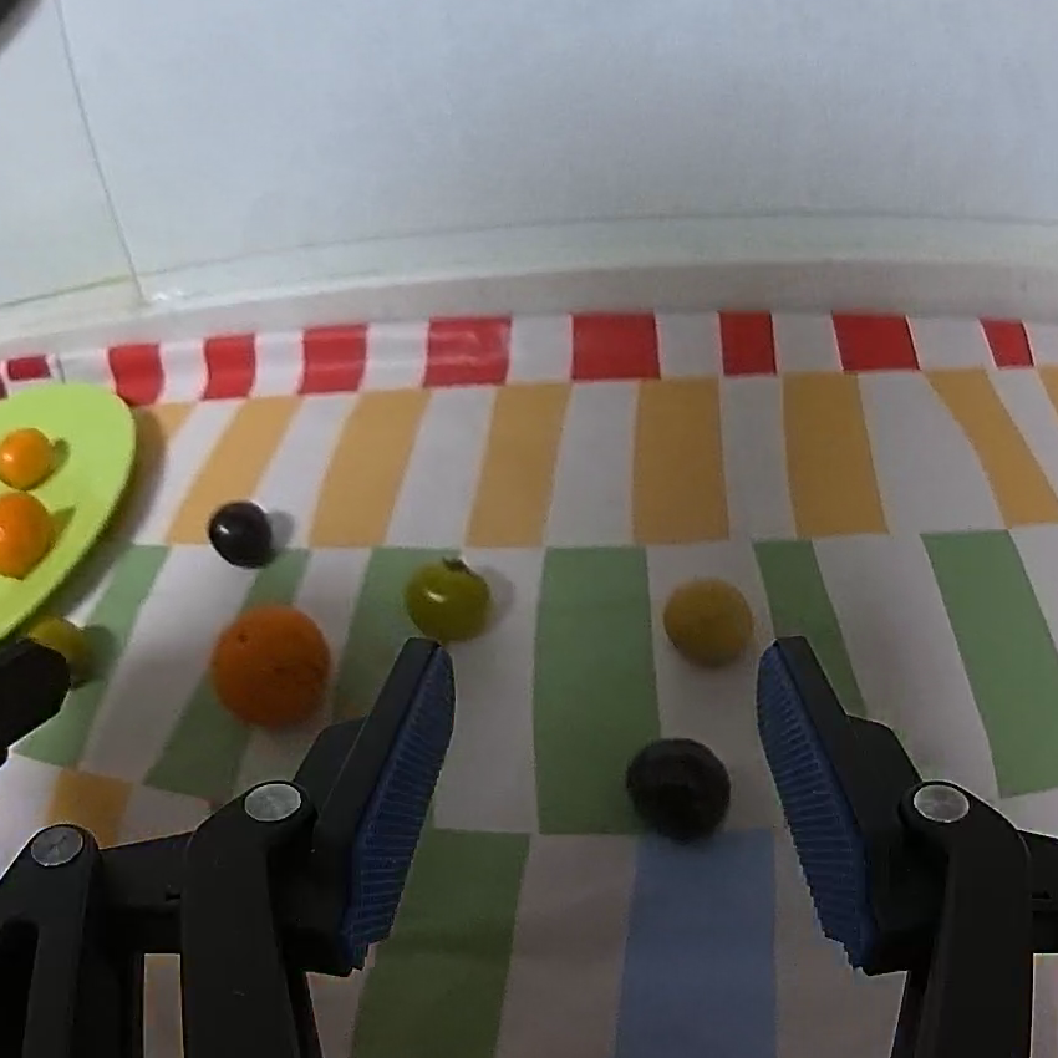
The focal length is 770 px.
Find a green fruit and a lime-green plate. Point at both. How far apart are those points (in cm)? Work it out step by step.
Green fruit: pixel (444, 595), depth ≈ 24.9 cm
Lime-green plate: pixel (92, 432), depth ≈ 34.8 cm
Difference across the image ≈ 23.1 cm
Depth difference = 34.8 − 24.9 = 9.9 cm
Straight-line distance = √(difference across the image² + depth difference²) = √(23.1² + 9.9²) = 25.1 cm
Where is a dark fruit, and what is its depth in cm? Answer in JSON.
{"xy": [680, 787], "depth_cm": 19.1}
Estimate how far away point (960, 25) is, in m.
0.304
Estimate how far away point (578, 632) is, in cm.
26.1
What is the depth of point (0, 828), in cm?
18.8
